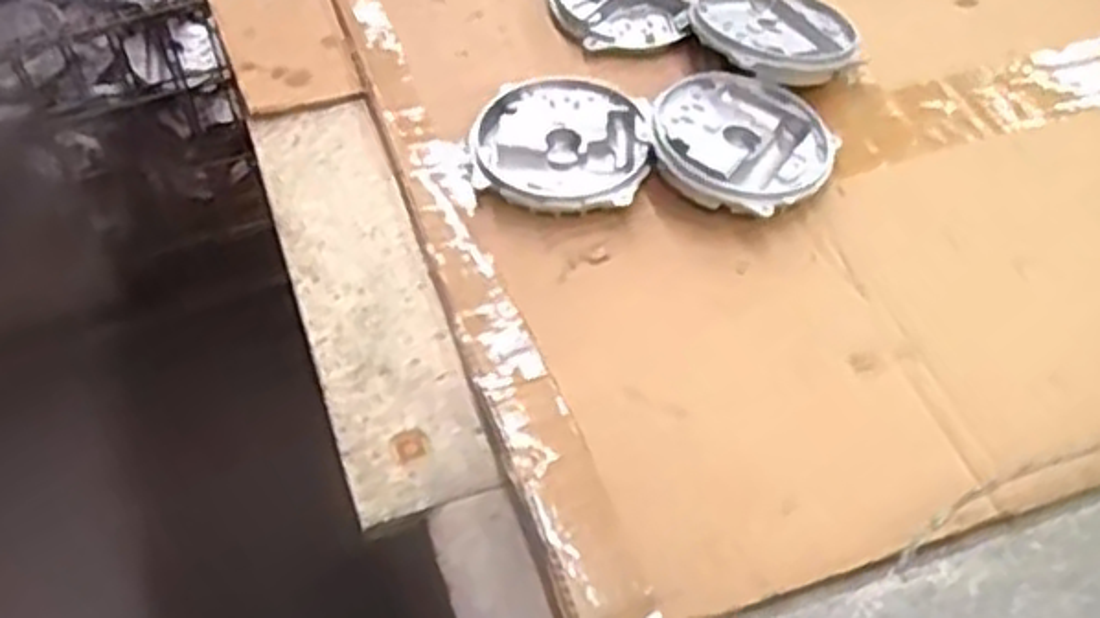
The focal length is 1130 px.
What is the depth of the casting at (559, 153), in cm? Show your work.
Edge pixels: (468, 145), (650, 145)
True size ≈ 11.1 cm
Apparent size = 650 − 468 = 182 px
Depth = focal length × true size / apparent size = 1130 × 11.1 / 182 = 68.9 cm
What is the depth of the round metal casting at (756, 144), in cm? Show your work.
Edge pixels: (650, 140), (838, 140)
True size ≈ 11.3 cm
Apparent size = 838 − 650 = 188 px
Depth = focal length × true size / apparent size = 1130 × 11.3 / 188 = 67.9 cm
